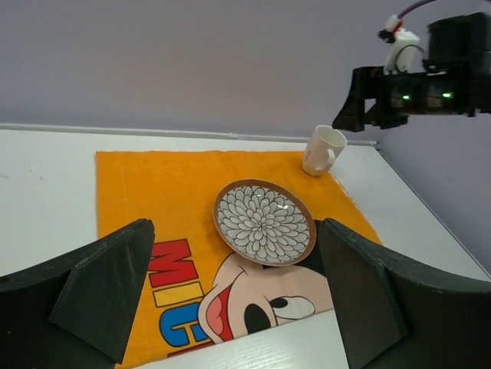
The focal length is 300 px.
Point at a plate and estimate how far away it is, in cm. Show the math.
Pixel: (261, 219)
Endpoints: (219, 194), (310, 251)
Size in pixels = √((310 - 219)² + (251 - 194)²) = 107 px
Real size ≈ 20.3 cm
Distance = focal length × real size / size in pixels = 300 × 20.3 / 107 = 56.9 cm
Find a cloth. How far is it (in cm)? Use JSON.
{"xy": [207, 296], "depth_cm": 46.2}
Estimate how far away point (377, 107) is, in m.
0.480
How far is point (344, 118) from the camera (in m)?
0.525
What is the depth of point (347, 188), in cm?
77.8
